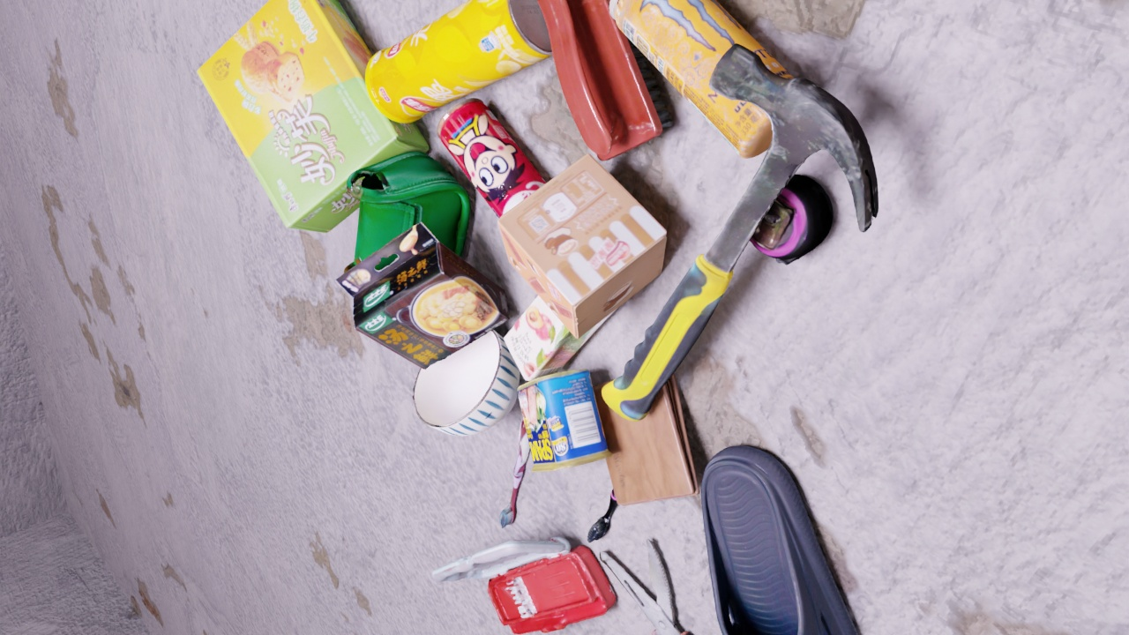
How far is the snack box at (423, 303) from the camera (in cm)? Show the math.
Opposite edges: (365, 335), (470, 265)
True size across the line of sight ≈ 12.3 cm
Size in the image = √((470 - 365)² + (335 - 265)²) = 126 px
Focal length ≈ 810 px
Distance from the camera = focal length × true size / size in the image = 810 × 12.3 / 126 = 79.1 cm
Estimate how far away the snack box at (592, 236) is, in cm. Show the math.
Opposite edges: (540, 186), (632, 297)
True size across the line of sight ≈ 11.4 cm
Size in the image = √((632 - 540)² + (297 - 186)²) = 144 px
Distance from the camera = focal length × true size / size in the image = 810 × 11.4 / 144 = 64.1 cm
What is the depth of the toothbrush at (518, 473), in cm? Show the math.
Opposite edges: (526, 428), (503, 527)
True size across the line of sight ≈ 11.2 cm
Size in the image = √((526 - 503)² + (527 - 428)²) = 102 px
Distance from the camera = focal length × true size / size in the image = 810 × 11.2 / 102 = 88.9 cm
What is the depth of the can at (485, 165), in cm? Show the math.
Opposite edges: (452, 109), (523, 200)
True size across the line of sight ≈ 10.3 cm
Size in the image = √((523 - 452)² + (200 - 109)²) = 115 px
Distance from the camera = focal length × true size / size in the image = 810 × 10.3 / 115 = 72.5 cm
